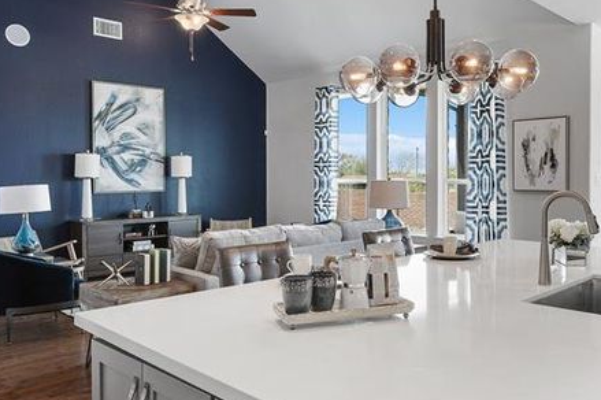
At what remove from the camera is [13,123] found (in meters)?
6.56

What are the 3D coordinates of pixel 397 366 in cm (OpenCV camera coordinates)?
(22, 36, 124)

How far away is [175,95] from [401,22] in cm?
332

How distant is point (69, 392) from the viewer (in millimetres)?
3503

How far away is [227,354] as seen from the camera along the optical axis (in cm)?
137

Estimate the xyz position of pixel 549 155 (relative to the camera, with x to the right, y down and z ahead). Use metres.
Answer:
(2.48, -0.44, 5.40)

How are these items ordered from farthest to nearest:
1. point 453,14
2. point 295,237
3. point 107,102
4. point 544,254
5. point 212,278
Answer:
1. point 107,102
2. point 453,14
3. point 295,237
4. point 212,278
5. point 544,254

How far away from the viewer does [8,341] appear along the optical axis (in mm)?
4534

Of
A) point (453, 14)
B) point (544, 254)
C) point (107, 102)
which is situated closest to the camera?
point (544, 254)

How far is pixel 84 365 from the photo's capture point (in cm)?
397

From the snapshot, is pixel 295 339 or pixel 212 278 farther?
pixel 212 278

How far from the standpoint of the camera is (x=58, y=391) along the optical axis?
3531 mm

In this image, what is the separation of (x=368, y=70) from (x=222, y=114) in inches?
230

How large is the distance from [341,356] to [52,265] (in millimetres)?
3860

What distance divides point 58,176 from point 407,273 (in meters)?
5.57

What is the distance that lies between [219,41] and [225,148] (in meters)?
1.54

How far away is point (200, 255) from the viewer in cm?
400

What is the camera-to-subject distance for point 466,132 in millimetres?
6360

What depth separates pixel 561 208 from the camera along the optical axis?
5.43 metres

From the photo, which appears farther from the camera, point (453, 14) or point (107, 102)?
point (107, 102)

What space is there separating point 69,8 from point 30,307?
3.89 metres

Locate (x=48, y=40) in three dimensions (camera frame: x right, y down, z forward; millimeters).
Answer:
(-2875, -1851, 6755)

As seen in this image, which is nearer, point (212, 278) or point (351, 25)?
point (212, 278)
